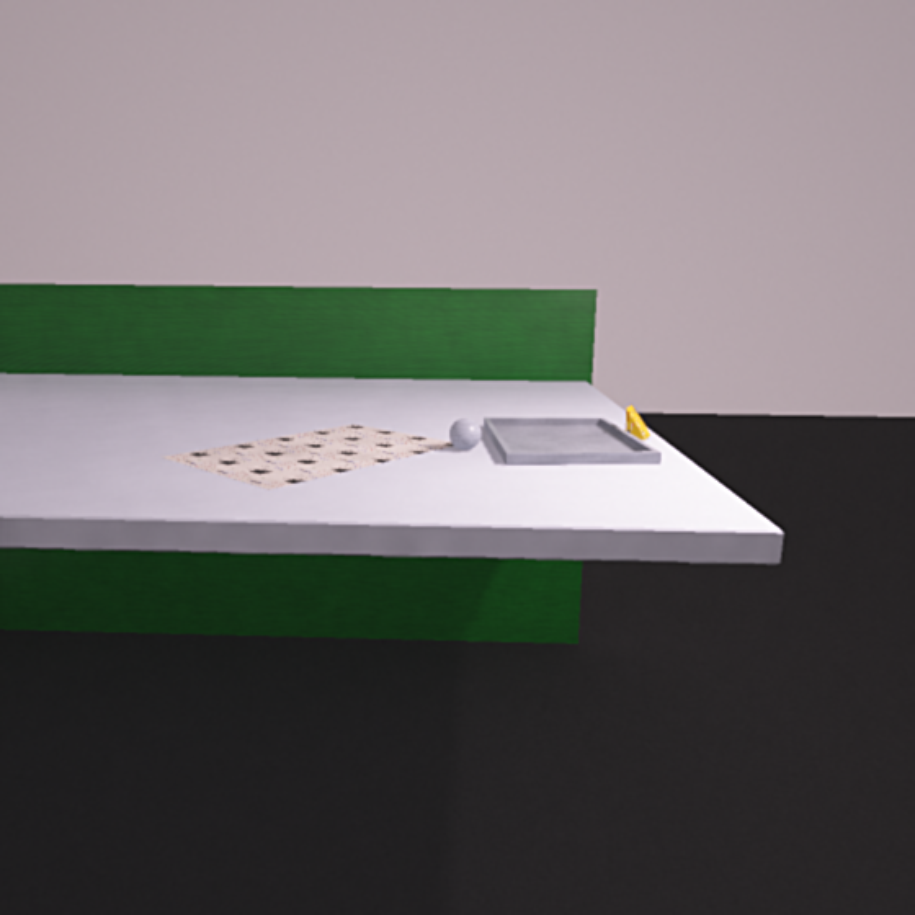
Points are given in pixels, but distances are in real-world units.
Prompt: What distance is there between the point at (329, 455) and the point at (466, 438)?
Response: 16.5 centimeters

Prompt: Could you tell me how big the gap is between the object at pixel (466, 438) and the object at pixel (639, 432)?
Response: 21.4 centimeters

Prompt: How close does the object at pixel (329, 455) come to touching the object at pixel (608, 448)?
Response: 3.9 centimeters

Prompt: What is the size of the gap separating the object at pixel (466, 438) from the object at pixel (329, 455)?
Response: 1.2 centimeters

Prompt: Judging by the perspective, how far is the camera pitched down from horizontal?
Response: 13°

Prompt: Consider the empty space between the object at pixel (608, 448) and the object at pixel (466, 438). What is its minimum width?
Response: 2.1 centimeters

